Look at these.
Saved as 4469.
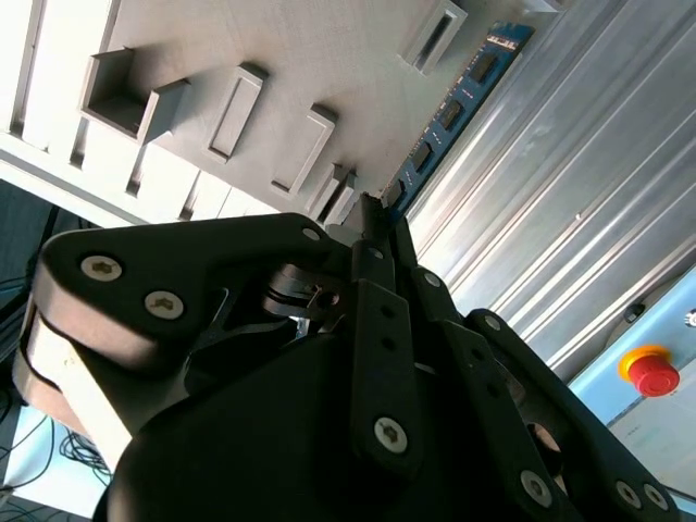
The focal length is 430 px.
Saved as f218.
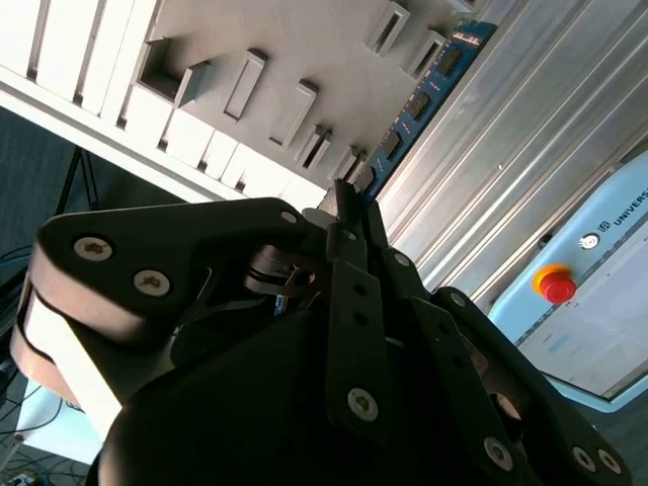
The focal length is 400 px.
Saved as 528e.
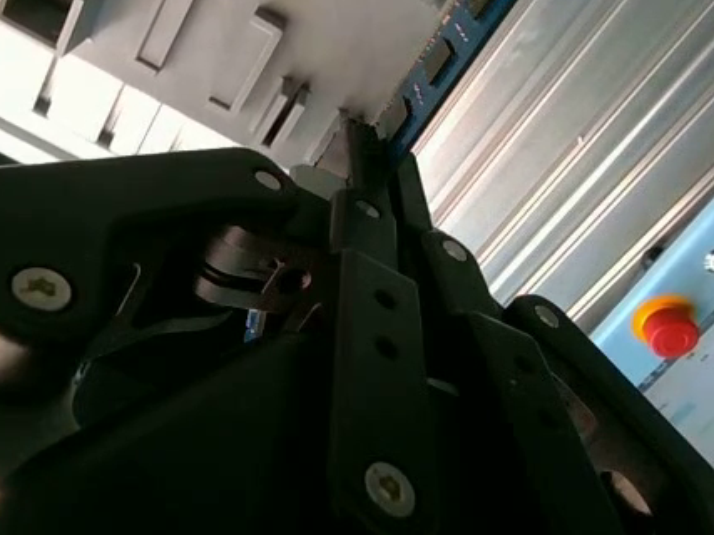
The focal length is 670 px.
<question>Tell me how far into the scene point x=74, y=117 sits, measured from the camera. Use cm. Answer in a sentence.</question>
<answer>The depth of point x=74, y=117 is 37.2 cm.</answer>
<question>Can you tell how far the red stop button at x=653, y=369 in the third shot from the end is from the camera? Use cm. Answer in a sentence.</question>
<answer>Seen from the camera, the red stop button at x=653, y=369 in the third shot from the end lies at a depth of 29.6 cm.</answer>
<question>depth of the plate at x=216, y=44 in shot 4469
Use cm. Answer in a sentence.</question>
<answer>The z-distance from the camera to the plate at x=216, y=44 in shot 4469 is 24.4 cm.</answer>
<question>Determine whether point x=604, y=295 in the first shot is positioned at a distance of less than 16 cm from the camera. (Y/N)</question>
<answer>N</answer>
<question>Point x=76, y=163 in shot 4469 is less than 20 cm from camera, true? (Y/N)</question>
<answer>N</answer>
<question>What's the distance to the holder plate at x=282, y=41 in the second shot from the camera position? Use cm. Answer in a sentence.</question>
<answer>Measured from the camera, the holder plate at x=282, y=41 in the second shot is 31.3 cm away.</answer>
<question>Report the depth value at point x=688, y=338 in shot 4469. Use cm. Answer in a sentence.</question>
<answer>Seen from the camera, point x=688, y=338 in shot 4469 lies at a depth of 30.0 cm.</answer>
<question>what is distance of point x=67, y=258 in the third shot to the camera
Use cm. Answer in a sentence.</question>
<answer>From the lens, point x=67, y=258 in the third shot is about 7.9 cm away.</answer>
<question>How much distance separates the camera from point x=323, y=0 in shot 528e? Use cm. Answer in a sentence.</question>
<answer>Point x=323, y=0 in shot 528e lies at roughly 33.0 cm from the camera.</answer>
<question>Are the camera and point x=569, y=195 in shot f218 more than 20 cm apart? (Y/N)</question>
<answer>Y</answer>
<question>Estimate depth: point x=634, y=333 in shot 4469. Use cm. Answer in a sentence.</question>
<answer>From where the picture was taken, point x=634, y=333 in shot 4469 is about 30.5 cm away.</answer>
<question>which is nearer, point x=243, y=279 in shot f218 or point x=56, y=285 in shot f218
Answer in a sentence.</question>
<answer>In the depth comparison of point x=243, y=279 in shot f218 and point x=56, y=285 in shot f218, the closer one is point x=56, y=285 in shot f218.</answer>
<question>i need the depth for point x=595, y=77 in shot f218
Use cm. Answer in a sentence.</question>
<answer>The scene depth at point x=595, y=77 in shot f218 is 32.5 cm.</answer>
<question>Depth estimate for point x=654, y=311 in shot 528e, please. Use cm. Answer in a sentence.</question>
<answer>Seen from the camera, point x=654, y=311 in shot 528e lies at a depth of 40.1 cm.</answer>
